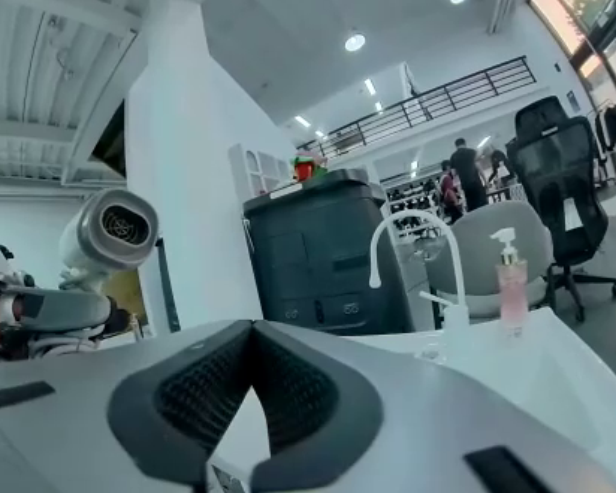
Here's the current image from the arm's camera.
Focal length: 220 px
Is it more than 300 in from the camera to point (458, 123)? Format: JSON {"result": false}
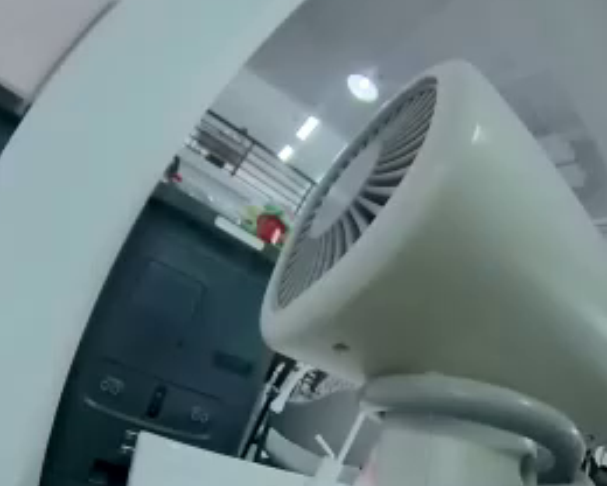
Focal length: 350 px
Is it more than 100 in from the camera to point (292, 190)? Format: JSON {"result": true}
